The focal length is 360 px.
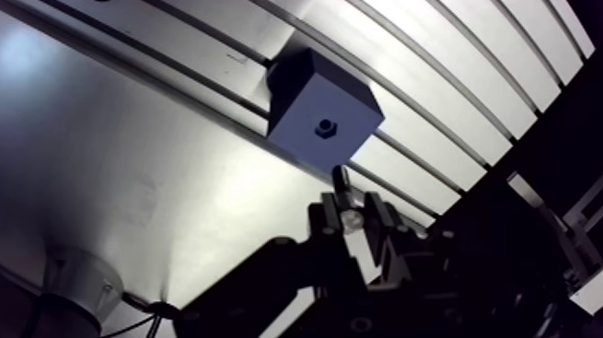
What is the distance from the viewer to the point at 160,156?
0.381 meters

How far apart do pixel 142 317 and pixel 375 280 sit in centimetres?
42.6

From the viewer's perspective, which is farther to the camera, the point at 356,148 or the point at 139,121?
the point at 139,121

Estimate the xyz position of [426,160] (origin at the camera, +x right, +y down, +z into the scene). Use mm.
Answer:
(151, -10, 407)

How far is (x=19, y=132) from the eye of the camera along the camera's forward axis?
0.349 metres

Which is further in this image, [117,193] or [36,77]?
[117,193]

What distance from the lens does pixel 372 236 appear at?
0.158m

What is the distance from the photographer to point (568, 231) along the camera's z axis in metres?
1.931

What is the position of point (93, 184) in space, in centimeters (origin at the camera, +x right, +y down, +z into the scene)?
(-26.9, 2.0, 40.0)

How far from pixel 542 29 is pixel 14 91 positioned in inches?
24.58

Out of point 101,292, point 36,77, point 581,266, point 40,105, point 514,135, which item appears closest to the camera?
point 36,77

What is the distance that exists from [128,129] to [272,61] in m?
0.177

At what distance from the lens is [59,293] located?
0.417 m

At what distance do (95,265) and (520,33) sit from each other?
26.14 inches

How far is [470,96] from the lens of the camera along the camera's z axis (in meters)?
0.367

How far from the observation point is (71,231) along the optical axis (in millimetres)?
450

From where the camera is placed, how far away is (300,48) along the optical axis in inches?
12.87

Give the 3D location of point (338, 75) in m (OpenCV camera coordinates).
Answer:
(0.033, -0.084, 0.310)

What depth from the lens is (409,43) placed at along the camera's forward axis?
33.3cm

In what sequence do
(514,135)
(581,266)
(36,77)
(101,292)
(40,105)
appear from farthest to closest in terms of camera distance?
(581,266)
(101,292)
(514,135)
(40,105)
(36,77)

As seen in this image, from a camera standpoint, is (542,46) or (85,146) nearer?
(542,46)

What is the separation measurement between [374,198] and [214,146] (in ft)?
0.816

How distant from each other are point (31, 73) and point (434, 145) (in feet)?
1.581
